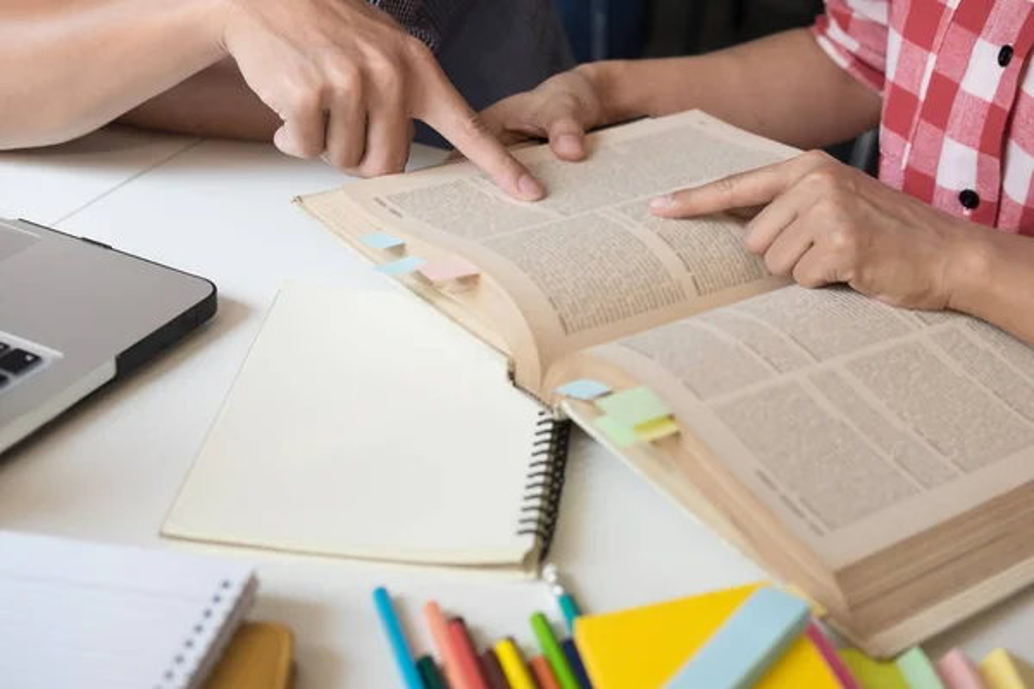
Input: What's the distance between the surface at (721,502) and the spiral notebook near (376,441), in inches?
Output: 5.8
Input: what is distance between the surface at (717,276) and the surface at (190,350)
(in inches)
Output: 9.6
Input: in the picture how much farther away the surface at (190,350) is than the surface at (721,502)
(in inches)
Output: 4.6
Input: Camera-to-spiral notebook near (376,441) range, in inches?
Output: 25.8
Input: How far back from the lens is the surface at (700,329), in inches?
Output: 26.4
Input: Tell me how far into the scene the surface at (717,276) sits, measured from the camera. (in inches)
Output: 28.9
